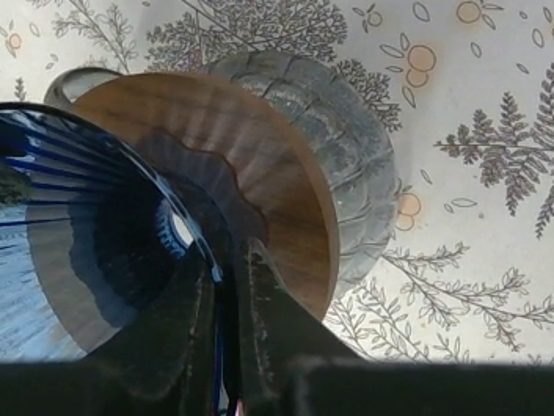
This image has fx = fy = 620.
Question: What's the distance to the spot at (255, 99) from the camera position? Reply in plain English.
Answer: Somewhere near 16.6 cm.

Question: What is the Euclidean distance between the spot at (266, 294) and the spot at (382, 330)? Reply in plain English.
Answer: roughly 18.4 cm

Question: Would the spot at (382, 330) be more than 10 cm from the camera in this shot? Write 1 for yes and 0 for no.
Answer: 1

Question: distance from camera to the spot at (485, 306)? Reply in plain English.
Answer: I'd estimate 26.2 cm.

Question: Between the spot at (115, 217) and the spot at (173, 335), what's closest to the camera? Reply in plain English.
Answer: That's the spot at (173, 335).

